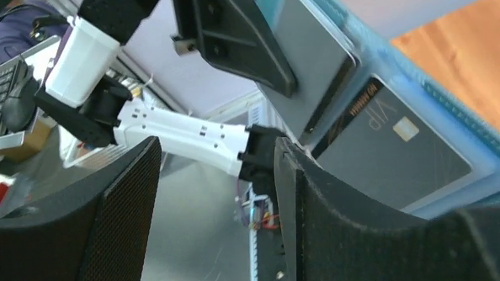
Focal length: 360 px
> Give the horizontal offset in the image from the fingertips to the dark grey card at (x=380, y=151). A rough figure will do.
7 cm right.
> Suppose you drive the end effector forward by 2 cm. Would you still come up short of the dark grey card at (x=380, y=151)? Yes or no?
no
